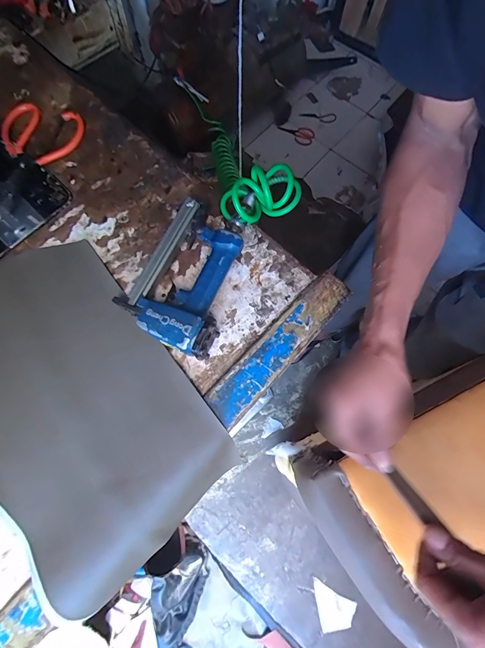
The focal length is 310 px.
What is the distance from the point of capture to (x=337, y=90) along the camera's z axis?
1529 millimetres

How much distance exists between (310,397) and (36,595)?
881 millimetres

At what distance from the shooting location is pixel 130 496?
14.12 inches

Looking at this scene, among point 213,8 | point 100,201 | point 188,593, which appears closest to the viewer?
point 100,201

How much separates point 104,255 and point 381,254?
0.365 metres

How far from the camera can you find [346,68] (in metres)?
1.526

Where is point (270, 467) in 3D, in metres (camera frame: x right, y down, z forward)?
(0.092, 0.474, 1.025)

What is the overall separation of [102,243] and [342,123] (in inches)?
57.95

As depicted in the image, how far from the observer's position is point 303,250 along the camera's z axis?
4.406 feet

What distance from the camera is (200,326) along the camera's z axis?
36.8 centimetres

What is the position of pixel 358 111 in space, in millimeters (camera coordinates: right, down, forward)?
(557, -1021, 1493)

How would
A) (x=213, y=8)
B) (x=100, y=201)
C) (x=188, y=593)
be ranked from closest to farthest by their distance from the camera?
(x=100, y=201), (x=188, y=593), (x=213, y=8)

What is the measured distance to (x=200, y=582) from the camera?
3.324 feet

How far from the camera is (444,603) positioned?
23.2cm

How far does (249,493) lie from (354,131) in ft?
5.196

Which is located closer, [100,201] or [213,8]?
[100,201]

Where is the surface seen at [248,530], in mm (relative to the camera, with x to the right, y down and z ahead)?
(19, 645, 970)

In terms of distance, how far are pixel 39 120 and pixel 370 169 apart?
4.360 ft

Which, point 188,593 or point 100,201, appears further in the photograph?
point 188,593

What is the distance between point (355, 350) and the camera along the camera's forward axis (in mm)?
334

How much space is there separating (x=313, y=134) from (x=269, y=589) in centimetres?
177.0

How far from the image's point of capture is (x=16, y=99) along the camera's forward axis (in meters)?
0.500

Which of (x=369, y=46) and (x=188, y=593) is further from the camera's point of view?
(x=369, y=46)
